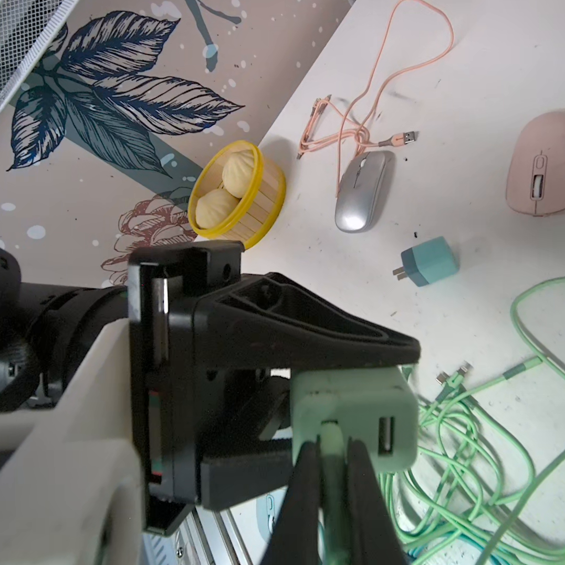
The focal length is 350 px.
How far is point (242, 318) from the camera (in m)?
0.120
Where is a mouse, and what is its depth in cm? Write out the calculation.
Pixel: (543, 175)
Edges: (535, 215), (556, 111)
Span in the image = sqrt((556 - 535)^2 + (215 - 111)^2) = 106 px
True span: about 9.9 cm
Distance from the camera = focal length * true span / span in the image = 350 * 9.9 / 106 = 32.7 cm
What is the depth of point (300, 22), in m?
0.689
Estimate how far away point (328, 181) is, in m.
0.527
